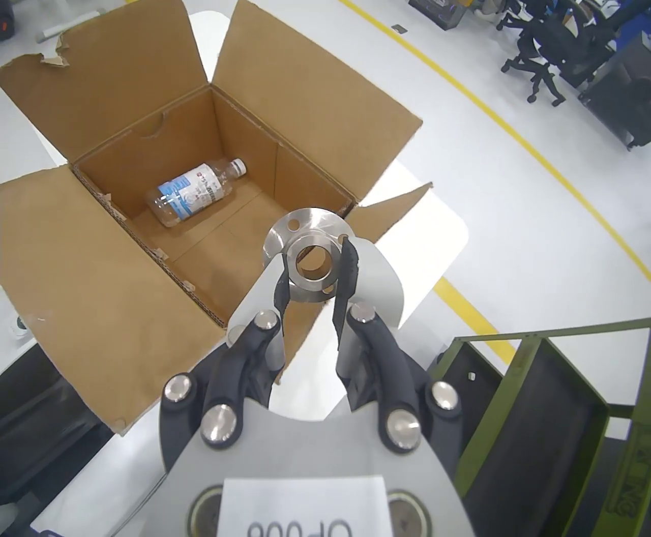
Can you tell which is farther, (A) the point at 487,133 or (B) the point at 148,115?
(A) the point at 487,133

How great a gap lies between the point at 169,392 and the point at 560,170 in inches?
103.35

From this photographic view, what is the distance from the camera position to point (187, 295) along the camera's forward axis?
262 mm

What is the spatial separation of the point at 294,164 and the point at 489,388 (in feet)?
3.73

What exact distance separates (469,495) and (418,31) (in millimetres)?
2922

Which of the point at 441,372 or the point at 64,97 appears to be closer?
the point at 64,97

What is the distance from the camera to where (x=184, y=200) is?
1.332ft

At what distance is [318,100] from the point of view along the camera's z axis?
0.32 metres

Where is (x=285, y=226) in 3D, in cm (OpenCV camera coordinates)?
(-1.7, -1.9, 13.5)

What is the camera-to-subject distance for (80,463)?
53.6 cm

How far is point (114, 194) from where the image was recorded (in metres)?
0.37

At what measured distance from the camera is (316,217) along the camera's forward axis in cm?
13.5

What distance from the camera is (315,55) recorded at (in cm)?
30.0

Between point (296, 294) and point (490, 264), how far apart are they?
5.001 ft

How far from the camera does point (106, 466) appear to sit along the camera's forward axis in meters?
0.52

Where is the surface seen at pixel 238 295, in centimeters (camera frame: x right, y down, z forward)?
(-13.3, 6.1, 42.3)

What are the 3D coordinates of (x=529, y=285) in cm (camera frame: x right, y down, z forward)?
(122.2, 14.2, 130.2)

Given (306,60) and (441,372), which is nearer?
(306,60)

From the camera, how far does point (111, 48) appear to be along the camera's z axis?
265mm

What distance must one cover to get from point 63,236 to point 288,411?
14.68 inches

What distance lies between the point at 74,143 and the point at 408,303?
568 mm

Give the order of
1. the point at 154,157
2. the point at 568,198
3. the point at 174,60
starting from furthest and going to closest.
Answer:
the point at 568,198
the point at 154,157
the point at 174,60

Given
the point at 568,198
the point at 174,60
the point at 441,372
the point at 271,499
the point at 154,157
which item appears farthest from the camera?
the point at 568,198
